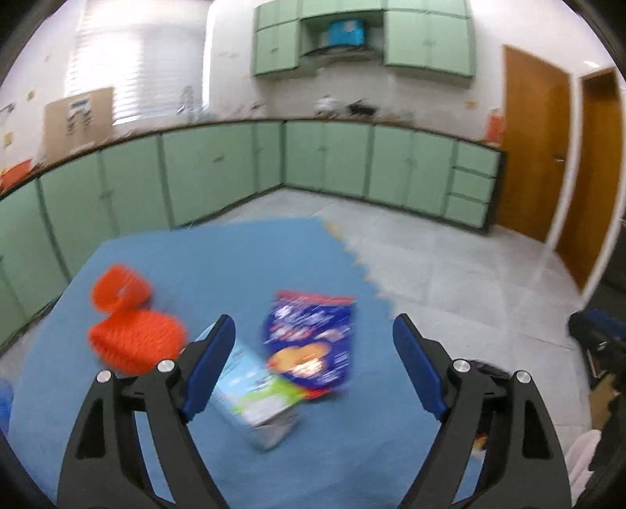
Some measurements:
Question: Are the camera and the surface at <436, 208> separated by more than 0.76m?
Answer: yes

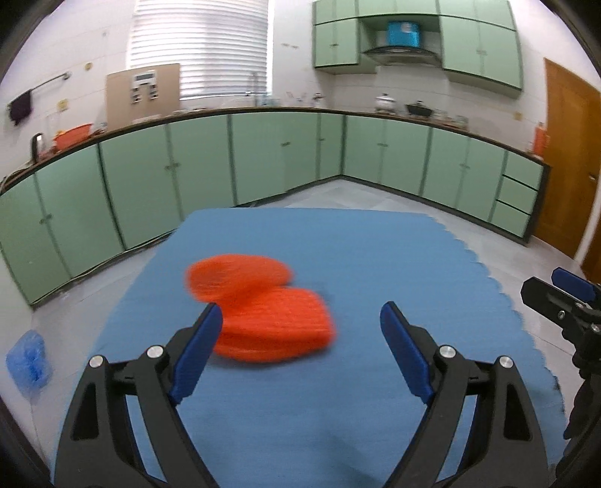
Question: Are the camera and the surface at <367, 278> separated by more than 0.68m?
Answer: no

